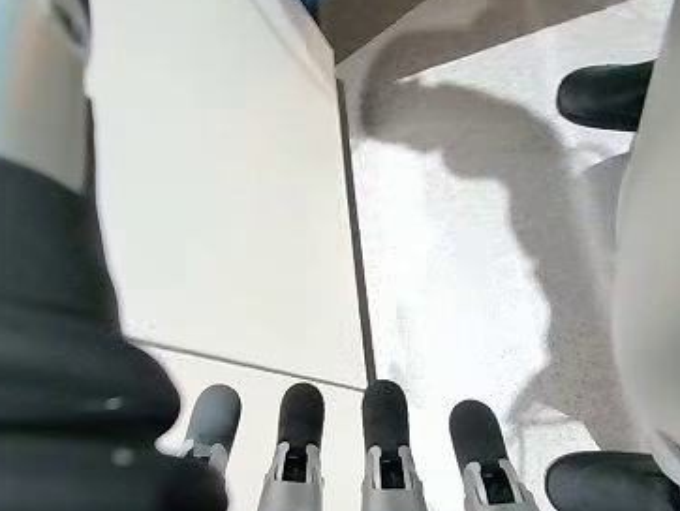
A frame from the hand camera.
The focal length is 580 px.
How far does pixel <416, 170> sit from pixel <188, 382>? Answer in centimetres. Roughly is fine. Just the number.
40
In this photo, does pixel <416, 170> lie less than 43 cm from the point the shot was taken from?
nope
How far does pixel <592, 346> lie from the point of view of this shot? Answer in centimetres. Roughly is fine. Just the number.
52
